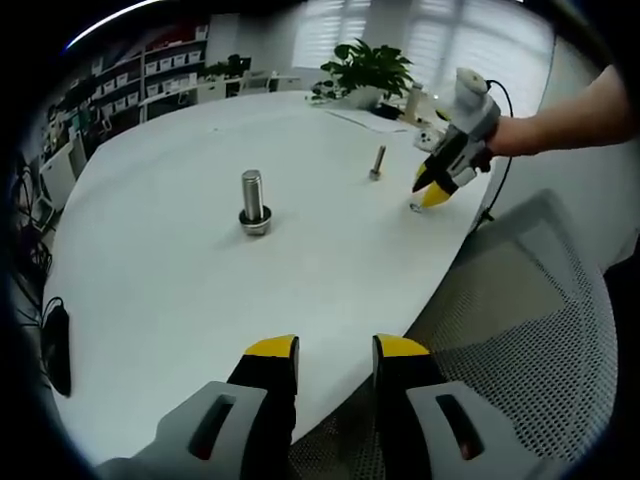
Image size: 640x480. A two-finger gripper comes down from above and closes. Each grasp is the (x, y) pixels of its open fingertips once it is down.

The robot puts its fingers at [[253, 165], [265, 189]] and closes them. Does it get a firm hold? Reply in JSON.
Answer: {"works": false, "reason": "finger_hits_object"}

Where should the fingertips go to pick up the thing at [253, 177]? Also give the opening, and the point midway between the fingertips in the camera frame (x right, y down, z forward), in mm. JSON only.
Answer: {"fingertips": [[230, 194], [276, 209]], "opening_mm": 59, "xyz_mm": [-81, -43, 200]}

